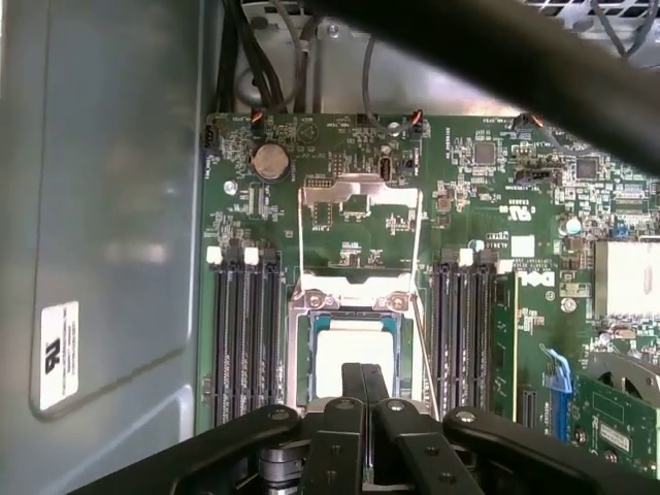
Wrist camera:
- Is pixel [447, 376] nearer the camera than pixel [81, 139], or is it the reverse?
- Pixel [81, 139].
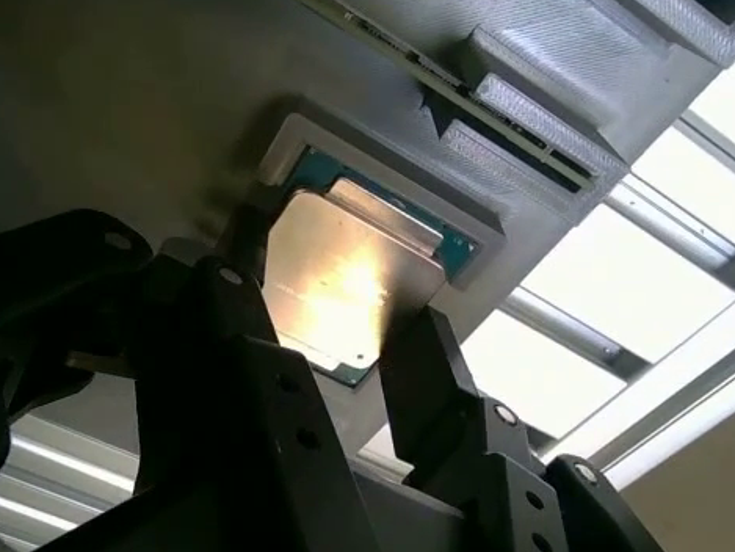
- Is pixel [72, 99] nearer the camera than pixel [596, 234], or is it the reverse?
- Pixel [72, 99].
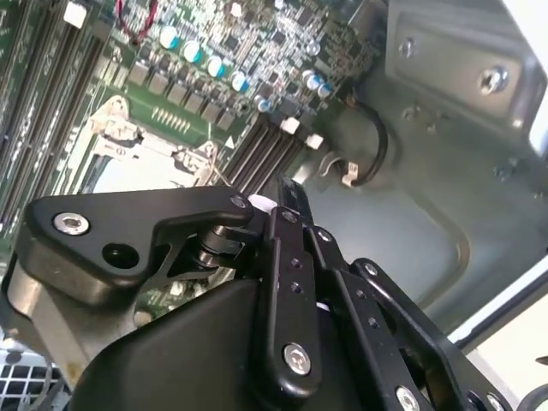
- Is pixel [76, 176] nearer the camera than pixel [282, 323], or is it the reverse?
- Pixel [282, 323].
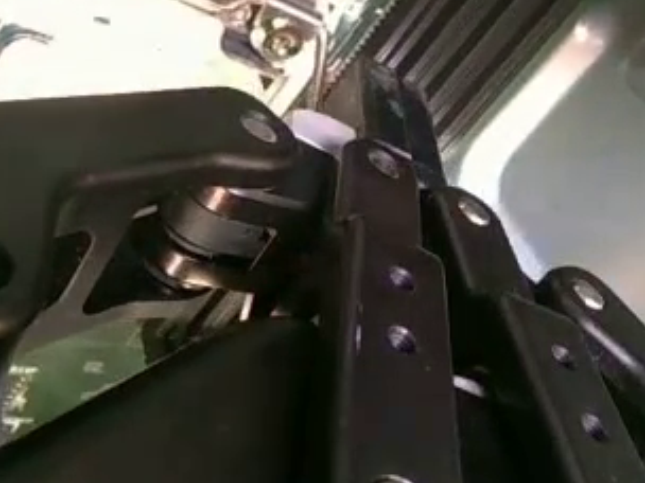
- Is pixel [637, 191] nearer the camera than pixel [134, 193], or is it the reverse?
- Pixel [134, 193].
